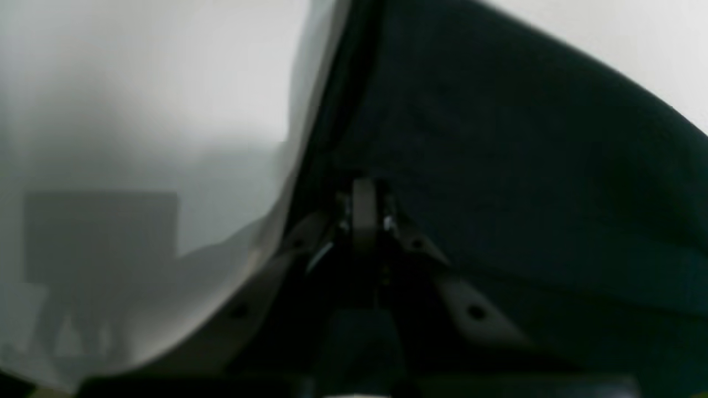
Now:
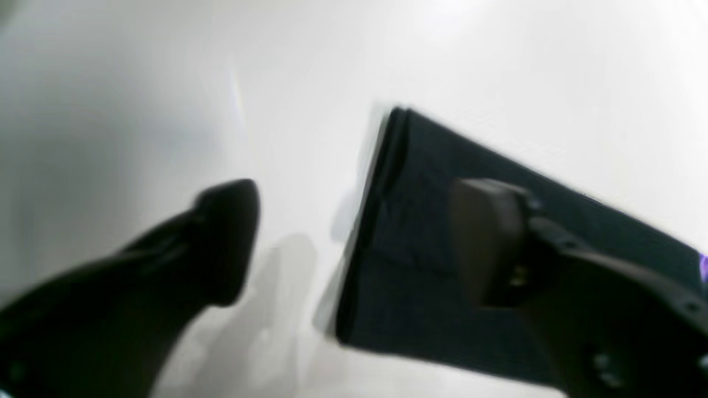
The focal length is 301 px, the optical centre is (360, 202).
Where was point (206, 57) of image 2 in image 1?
out of view
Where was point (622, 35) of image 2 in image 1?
out of view
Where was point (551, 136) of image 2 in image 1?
out of view
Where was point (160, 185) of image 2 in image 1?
out of view
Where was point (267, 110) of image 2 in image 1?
out of view
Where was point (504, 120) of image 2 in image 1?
out of view
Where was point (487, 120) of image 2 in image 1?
out of view
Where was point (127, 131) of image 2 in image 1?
out of view
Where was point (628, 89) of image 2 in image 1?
out of view
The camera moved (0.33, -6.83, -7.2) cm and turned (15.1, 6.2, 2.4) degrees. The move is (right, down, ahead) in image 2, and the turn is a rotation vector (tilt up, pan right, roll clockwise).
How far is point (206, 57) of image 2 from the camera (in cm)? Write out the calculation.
Match in image 1: out of view, so can't triangulate
Depth ~ 20.1 cm
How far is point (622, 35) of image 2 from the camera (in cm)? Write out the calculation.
Match in image 1: out of view, so can't triangulate
Depth ~ 29.3 cm
